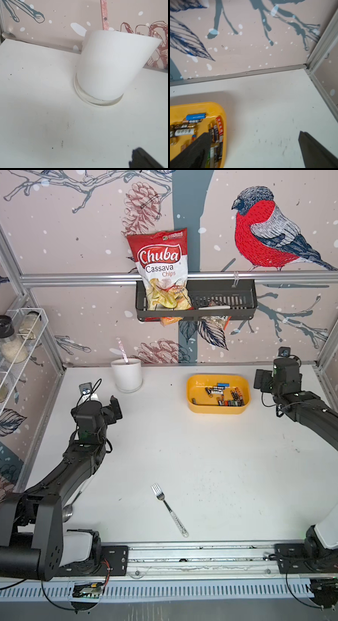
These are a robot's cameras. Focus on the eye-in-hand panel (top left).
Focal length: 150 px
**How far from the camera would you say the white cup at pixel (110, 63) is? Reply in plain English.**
Somewhere near 10.2 inches.

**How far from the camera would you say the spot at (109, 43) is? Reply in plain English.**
Somewhere near 9.2 inches.

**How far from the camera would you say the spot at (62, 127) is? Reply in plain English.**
Somewhere near 11.7 inches.

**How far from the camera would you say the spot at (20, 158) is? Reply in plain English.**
Somewhere near 9.8 inches.

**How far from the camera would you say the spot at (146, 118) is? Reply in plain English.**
Somewhere near 13.9 inches.

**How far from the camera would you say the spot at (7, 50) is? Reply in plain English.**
Somewhere near 15.8 inches.

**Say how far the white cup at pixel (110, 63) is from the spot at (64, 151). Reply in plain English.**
roughly 6.5 inches

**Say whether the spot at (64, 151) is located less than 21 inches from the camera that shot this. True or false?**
True.

